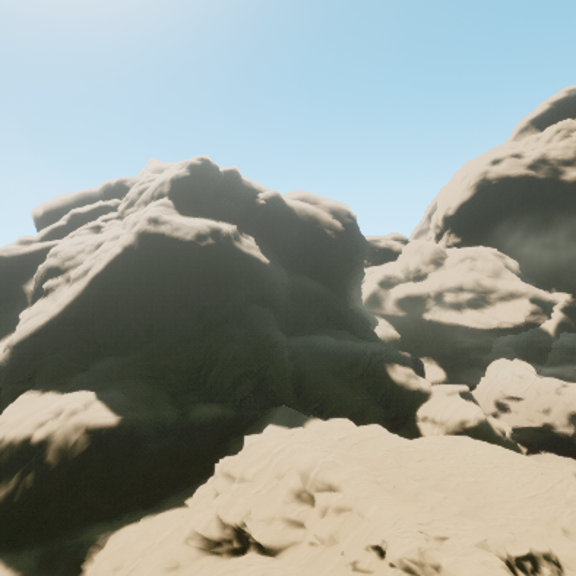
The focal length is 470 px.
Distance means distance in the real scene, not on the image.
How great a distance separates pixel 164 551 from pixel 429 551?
508 inches

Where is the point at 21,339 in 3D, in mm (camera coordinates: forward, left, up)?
(39688, 21588, -4163)

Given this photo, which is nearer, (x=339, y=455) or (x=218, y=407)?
(x=339, y=455)

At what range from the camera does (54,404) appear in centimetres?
3260

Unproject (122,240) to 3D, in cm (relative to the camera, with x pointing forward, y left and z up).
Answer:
(4557, 1571, 459)

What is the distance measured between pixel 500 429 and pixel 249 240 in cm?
3150

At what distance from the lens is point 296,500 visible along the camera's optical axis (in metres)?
23.6

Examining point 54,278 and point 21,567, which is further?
point 54,278

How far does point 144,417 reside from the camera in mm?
34186

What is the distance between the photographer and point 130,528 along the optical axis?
89.1 feet

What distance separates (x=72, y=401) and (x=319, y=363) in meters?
22.8

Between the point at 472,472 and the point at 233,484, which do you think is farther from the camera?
the point at 472,472

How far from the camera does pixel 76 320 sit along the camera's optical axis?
4184 centimetres

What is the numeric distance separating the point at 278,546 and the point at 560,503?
15.9 metres

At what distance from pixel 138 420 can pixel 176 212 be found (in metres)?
24.8

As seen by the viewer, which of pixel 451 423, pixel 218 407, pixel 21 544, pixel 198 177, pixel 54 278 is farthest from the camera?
pixel 198 177

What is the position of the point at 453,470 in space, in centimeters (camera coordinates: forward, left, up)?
(2980, -1068, -1162)

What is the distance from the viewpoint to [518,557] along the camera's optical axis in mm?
19310

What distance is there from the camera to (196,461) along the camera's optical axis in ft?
115

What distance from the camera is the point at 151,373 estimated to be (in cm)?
4023

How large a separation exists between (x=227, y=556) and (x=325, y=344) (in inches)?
1145

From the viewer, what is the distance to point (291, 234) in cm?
6634

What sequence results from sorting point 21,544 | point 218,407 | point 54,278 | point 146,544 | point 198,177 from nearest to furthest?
point 146,544 → point 21,544 → point 218,407 → point 54,278 → point 198,177
